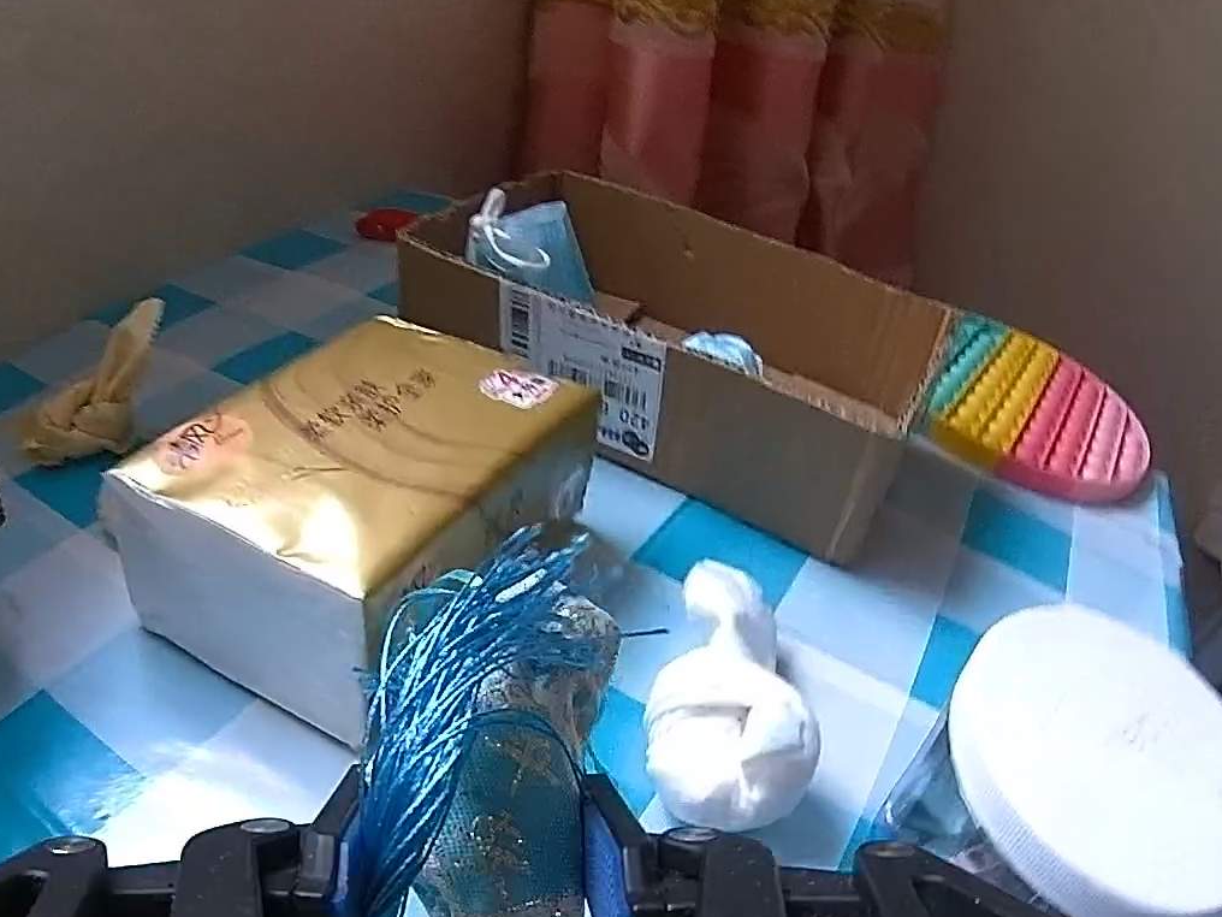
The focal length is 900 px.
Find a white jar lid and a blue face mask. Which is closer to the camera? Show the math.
White jar lid: pixel (1103, 765), depth ~ 16.7 cm
Blue face mask: pixel (528, 249), depth ~ 34.9 cm
Comparison: 16.7 < 34.9
Answer: white jar lid
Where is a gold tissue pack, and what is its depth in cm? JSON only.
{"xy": [274, 526], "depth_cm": 22.5}
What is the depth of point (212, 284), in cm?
48.6
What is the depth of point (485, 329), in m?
0.37
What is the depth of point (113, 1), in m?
0.36
